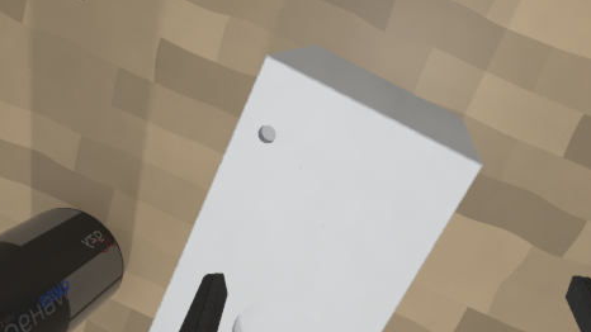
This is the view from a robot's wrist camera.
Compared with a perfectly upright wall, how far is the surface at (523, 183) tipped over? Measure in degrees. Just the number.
90
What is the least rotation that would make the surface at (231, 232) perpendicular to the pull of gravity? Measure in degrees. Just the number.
0
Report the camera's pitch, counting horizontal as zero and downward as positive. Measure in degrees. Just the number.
68
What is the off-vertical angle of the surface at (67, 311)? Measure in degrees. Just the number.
0
